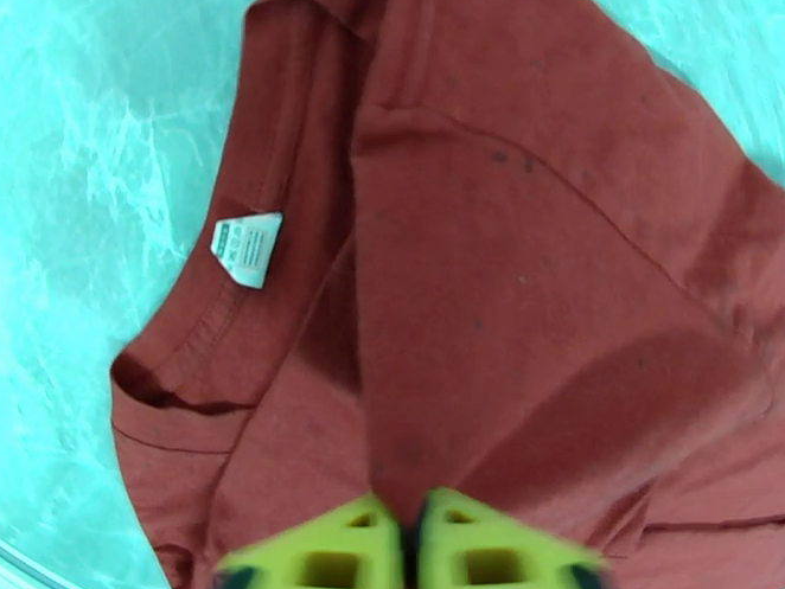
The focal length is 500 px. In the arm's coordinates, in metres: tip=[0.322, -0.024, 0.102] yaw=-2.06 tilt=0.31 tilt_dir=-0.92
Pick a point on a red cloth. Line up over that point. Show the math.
Red cloth: at (542, 301)
Spot straight below the gripper: (382, 340)
Error right in the picture ≈ 0.059 m
Error up in the picture ≈ 0.015 m
Picture right, in the arm's axes = (cos(yaw), sin(yaw)) = (cos(-2.06), sin(-2.06)) = (-0.470, -0.883)
Picture up, in the arm's axes = (-sin(yaw), cos(yaw)) = (0.883, -0.470)
Move = error right × picture right + error up × picture up = 0.059 × (-0.470, -0.883) + 0.015 × (0.883, -0.470) = (-0.014, -0.059) m
Goal = tip + move = (0.322, -0.024) + (-0.014, -0.059) = (0.308, -0.083) m
Distance to move = √((-0.014)² + (-0.059)²) = 0.061 m
Lined up before moving (within 0.02 m)? 0.061 ≥ 0.02, so no
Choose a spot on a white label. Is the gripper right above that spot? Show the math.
White label: at (242, 243)
Spot straight below the gripper: (382, 340)
Error right in the picture ≈ -0.048 m
Error up in the picture ≈ 0.039 m
Picture right, in the arm's axes = (cos(yaw), sin(yaw)) = (cos(-2.06), sin(-2.06)) = (-0.470, -0.883)
Picture up, in the arm's axes = (-sin(yaw), cos(yaw)) = (0.883, -0.470)
Move = error right × picture right + error up × picture up = -0.048 × (-0.470, -0.883) + 0.039 × (0.883, -0.470) = (0.057, 0.024) m
Goal = tip + move = (0.322, -0.024) + (0.057, 0.024) = (0.379, 0.000) m
Distance to move = √(0.057² + 0.024²) = 0.062 m
Lined up (within 0.02 m)? 0.062 ≥ 0.02, so no
